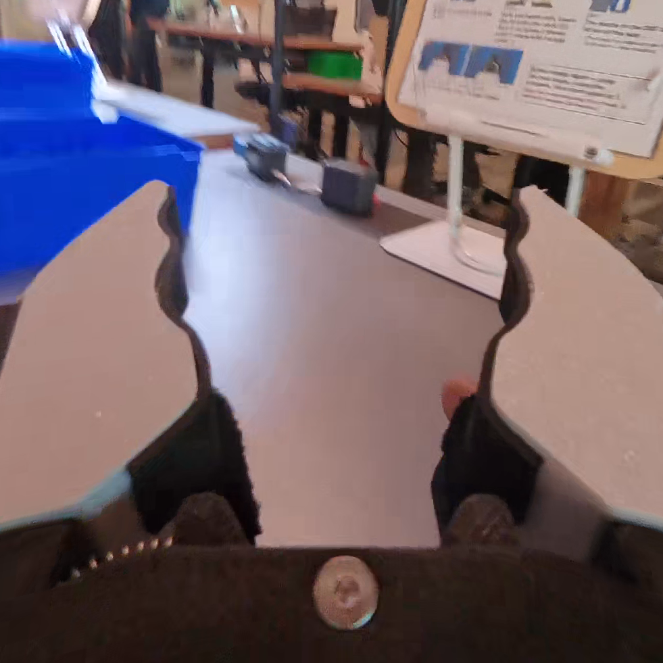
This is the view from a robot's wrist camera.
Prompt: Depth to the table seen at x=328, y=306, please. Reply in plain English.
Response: Measured from the camera, the table seen at x=328, y=306 is 51.4 cm away.

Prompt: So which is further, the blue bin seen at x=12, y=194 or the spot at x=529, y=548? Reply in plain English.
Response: Comparing the blue bin seen at x=12, y=194 with the spot at x=529, y=548, the object at greater depth is the blue bin seen at x=12, y=194.

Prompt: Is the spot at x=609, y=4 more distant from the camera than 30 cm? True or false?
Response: True.

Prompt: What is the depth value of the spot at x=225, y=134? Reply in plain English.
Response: The range from the camera to the spot at x=225, y=134 is 96.8 cm.

